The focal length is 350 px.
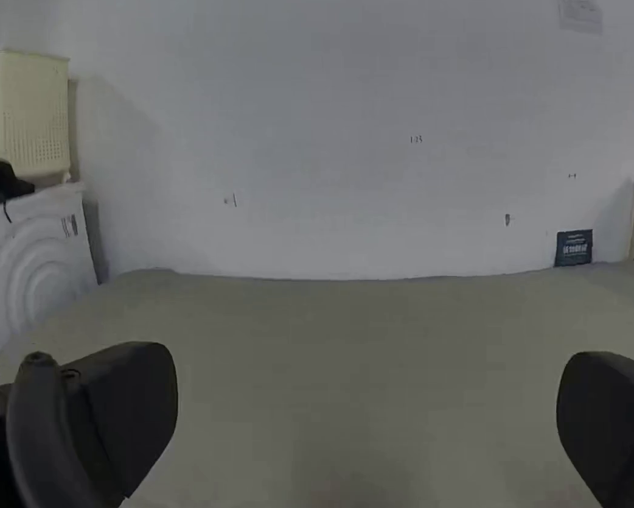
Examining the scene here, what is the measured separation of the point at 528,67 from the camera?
2.995 ft

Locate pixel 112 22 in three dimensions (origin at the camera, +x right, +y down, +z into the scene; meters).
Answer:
(-0.881, -0.868, 1.035)

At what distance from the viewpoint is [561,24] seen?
0.831 metres

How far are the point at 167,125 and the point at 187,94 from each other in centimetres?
13.9

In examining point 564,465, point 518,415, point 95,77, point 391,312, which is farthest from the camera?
point 95,77

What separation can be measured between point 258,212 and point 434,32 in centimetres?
86.8

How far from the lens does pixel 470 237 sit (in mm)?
1135

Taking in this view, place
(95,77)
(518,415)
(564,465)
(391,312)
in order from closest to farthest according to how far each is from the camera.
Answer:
(564,465) → (518,415) → (391,312) → (95,77)

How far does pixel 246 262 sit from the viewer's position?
4.151 feet

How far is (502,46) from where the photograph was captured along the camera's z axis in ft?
2.966

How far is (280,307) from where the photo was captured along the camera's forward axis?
3.311 ft

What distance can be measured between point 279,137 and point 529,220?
0.944 metres

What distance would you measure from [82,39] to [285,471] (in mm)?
1646

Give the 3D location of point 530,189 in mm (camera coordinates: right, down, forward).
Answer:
(757, -208, 1054)

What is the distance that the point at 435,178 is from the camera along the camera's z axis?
1086 millimetres

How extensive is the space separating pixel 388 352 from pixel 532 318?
15.88 inches

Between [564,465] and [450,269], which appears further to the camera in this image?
[450,269]

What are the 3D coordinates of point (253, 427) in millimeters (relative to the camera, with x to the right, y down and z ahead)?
(-116, 301, 556)

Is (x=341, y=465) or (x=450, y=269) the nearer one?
(x=341, y=465)

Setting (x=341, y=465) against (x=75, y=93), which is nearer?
(x=341, y=465)

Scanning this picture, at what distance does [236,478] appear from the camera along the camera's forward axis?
45.2 cm

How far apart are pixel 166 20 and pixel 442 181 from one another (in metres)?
1.178

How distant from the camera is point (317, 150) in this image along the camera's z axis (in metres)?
1.106
